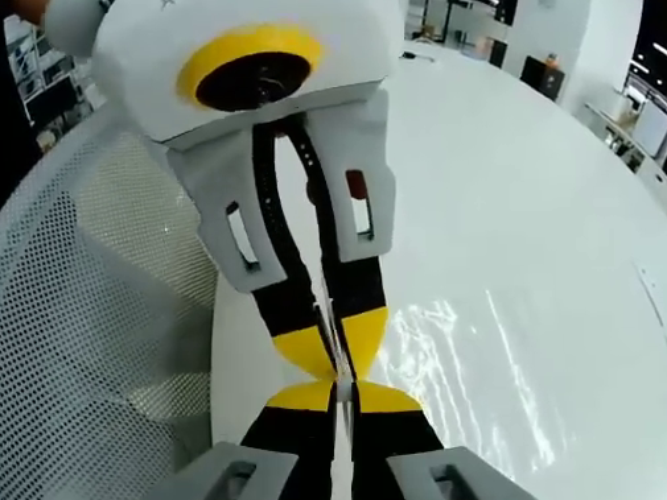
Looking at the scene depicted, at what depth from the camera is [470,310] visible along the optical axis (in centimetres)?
21.0

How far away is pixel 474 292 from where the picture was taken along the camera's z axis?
0.222 meters

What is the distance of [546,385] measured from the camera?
6.42 inches

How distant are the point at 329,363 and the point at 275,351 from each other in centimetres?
7.7

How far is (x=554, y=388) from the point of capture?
0.160 m

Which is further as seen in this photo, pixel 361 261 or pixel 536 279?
pixel 536 279

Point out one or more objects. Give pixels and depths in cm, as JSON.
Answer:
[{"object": "bag", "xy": [473, 356], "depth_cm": 18.5}]

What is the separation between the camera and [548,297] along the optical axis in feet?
0.716

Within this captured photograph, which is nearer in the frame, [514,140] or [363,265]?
[363,265]

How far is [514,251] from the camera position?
0.255 m

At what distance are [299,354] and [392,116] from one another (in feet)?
1.423

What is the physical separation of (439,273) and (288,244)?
16.8 centimetres

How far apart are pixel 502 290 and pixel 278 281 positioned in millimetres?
213

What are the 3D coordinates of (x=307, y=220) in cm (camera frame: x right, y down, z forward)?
(-2.5, -2.8, 26.6)

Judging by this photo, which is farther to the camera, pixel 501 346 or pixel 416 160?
pixel 416 160

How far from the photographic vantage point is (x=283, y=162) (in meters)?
0.327

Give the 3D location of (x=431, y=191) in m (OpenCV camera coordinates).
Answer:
(0.113, -0.067, 0.305)

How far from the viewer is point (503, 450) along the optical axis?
13.4 centimetres
